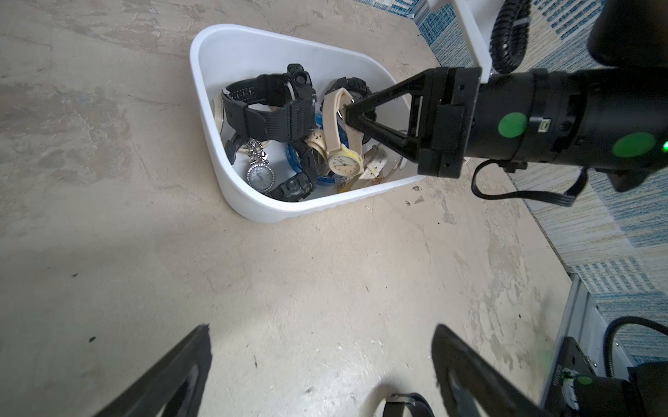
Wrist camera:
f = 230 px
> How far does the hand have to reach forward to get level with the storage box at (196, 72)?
about 12.2 cm
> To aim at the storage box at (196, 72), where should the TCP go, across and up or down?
8.8 cm left, 9.0 cm up
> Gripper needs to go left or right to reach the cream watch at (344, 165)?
right
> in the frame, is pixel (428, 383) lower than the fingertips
yes
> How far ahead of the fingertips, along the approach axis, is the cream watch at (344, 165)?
about 14.9 cm
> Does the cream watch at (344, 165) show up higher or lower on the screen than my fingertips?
higher
